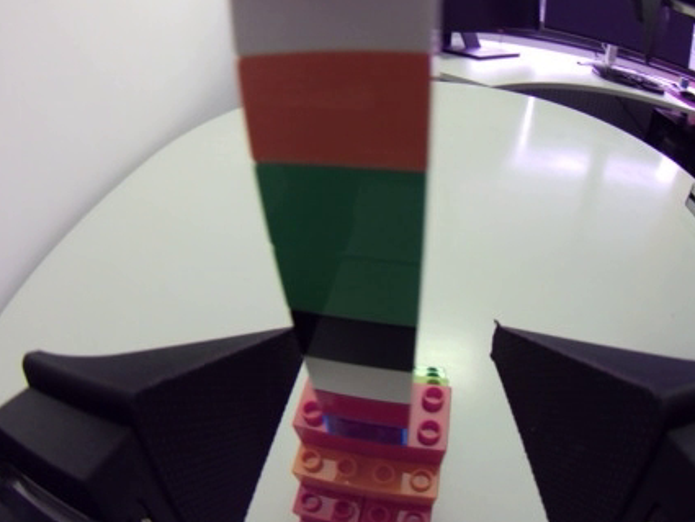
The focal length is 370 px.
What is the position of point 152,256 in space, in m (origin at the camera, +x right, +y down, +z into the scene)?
(-0.206, -0.002, 0.354)

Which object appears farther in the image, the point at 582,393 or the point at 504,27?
the point at 504,27

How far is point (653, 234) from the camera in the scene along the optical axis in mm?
330

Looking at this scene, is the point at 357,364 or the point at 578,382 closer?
the point at 578,382

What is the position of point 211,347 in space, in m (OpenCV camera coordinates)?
(-0.032, 0.020, 0.081)

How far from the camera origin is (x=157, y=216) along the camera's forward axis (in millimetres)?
411

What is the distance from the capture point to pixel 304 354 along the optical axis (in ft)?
0.328

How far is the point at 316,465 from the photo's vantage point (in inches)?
5.53

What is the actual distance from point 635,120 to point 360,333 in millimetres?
2416

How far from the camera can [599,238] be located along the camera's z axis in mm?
335

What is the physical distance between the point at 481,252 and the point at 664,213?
0.305 meters

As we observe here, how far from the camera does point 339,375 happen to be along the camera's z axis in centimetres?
10.3

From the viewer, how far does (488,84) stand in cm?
83.1

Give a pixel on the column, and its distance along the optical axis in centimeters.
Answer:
(340, 135), 5.6 centimeters

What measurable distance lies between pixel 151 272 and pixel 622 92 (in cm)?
144.2

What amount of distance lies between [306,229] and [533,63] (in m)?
1.501

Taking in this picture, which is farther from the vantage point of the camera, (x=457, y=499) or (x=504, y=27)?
(x=504, y=27)

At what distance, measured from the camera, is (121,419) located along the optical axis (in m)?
0.051
